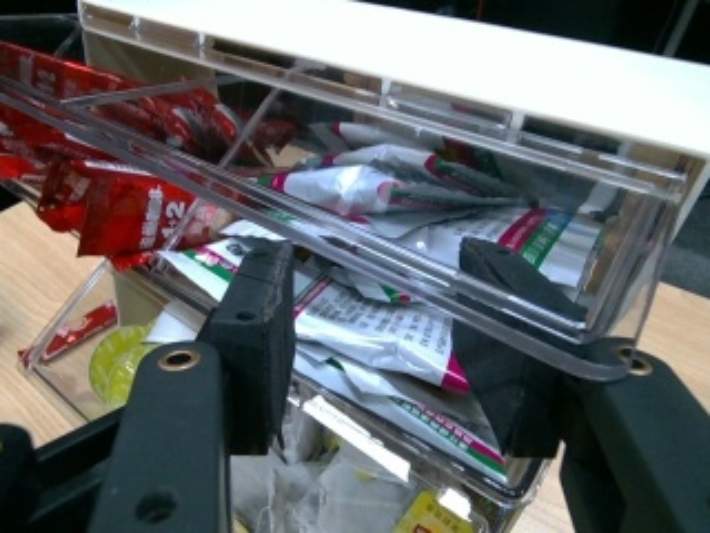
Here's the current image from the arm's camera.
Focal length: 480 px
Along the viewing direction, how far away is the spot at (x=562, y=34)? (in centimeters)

147.0 centimeters

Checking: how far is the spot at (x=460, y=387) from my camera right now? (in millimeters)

125 millimeters

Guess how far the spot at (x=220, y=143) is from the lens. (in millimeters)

184 millimeters

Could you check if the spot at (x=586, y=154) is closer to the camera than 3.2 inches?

nope

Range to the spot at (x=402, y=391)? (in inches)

5.1 inches

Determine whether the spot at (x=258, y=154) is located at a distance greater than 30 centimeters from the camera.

nope

